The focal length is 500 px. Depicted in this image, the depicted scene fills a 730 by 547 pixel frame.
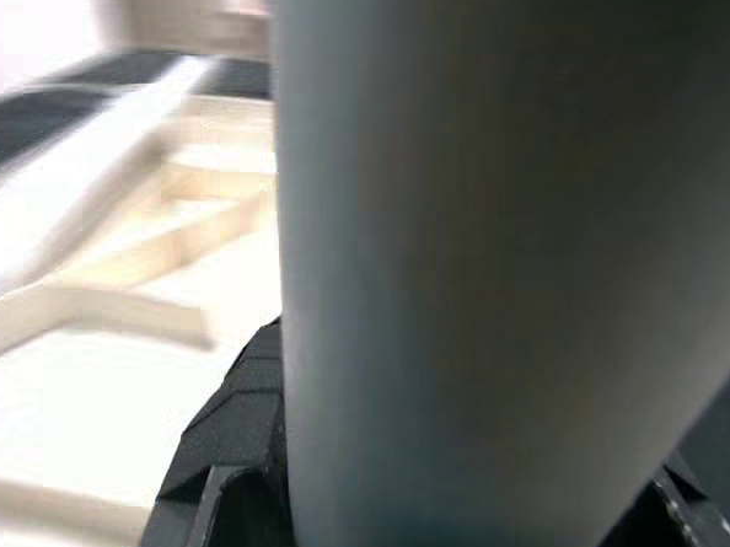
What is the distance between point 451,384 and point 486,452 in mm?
12

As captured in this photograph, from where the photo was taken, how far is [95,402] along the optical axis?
25.2 cm

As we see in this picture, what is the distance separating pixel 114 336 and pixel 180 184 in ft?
0.50

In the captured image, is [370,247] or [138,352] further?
[138,352]

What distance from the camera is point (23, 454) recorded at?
227 millimetres

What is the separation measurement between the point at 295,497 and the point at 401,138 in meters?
0.05

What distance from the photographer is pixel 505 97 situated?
0.149ft

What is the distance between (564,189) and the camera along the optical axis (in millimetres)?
46

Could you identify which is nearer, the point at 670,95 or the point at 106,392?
the point at 670,95

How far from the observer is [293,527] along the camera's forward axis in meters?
0.07

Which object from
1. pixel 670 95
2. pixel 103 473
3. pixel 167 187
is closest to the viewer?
pixel 670 95

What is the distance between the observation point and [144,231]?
1.152 ft

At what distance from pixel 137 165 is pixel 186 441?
1.277 feet

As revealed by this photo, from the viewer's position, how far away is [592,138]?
0.04 metres

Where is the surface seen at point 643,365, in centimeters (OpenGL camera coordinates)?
(3.0, -1.0, -5.3)

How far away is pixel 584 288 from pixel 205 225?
34.8cm

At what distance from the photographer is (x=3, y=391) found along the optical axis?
0.839 ft

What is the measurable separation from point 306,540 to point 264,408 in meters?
0.02

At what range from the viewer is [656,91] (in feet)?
0.14

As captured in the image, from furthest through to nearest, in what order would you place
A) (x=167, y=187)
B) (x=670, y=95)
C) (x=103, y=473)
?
(x=167, y=187) > (x=103, y=473) > (x=670, y=95)

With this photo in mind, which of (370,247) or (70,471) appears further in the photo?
(70,471)

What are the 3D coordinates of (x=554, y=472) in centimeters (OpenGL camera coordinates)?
(2.3, -2.5, -6.2)

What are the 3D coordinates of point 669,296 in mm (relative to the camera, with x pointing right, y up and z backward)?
(30, -2, -50)
